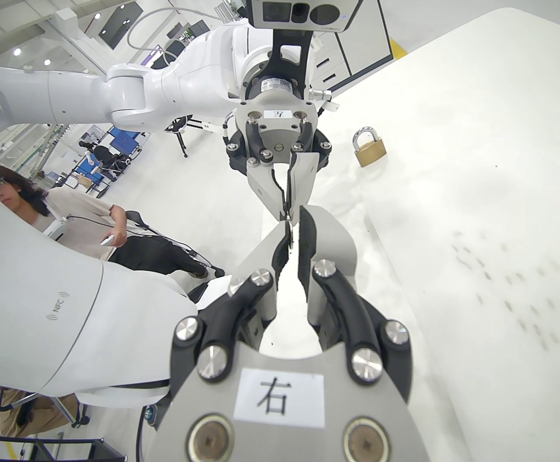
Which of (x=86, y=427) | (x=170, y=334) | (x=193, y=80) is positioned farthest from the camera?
(x=86, y=427)

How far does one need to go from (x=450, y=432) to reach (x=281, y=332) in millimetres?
193

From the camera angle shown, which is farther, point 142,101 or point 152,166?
point 152,166

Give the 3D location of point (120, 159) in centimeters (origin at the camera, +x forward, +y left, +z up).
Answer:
(500.5, 409.8, 152.5)

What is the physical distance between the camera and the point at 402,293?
0.736 ft

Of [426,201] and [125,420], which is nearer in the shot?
[426,201]

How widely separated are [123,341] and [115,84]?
1.357 feet

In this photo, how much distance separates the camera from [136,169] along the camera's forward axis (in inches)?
197.91

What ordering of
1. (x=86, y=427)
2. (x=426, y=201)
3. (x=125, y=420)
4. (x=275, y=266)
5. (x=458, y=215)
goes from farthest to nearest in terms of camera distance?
(x=86, y=427) > (x=125, y=420) > (x=426, y=201) > (x=458, y=215) > (x=275, y=266)

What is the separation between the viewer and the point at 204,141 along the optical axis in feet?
12.25

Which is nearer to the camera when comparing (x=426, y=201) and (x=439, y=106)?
(x=426, y=201)

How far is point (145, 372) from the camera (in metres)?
0.33

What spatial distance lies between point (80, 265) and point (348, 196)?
452 mm

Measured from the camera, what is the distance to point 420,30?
5.962ft

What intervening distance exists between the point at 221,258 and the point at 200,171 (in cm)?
185.8

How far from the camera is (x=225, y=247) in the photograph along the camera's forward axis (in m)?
1.81

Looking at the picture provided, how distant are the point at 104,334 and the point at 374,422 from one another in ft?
1.32

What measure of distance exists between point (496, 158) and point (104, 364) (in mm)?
600

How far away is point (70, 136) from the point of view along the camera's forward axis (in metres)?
4.38

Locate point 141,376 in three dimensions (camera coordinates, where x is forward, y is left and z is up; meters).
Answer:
(0.326, 0.240, -0.260)

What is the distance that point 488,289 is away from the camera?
0.18 m

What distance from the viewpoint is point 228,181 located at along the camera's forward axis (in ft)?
7.92

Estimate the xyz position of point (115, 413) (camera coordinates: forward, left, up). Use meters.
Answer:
(1.561, 1.439, -1.630)
